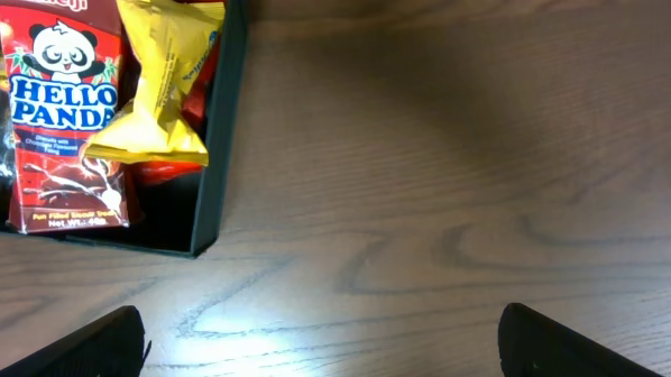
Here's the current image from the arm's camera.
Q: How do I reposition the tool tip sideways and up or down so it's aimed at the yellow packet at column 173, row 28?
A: 3.3 inches left, 2.9 inches up
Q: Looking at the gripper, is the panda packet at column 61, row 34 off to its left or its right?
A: left
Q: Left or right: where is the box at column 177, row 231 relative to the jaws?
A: left
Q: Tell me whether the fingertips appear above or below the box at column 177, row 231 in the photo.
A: below
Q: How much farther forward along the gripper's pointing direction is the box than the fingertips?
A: approximately 7.5 inches
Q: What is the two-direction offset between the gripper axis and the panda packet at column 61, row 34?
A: 5.6 inches left, 2.8 inches up
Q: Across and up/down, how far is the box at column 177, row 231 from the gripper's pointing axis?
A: 4.5 inches left, 3.0 inches down
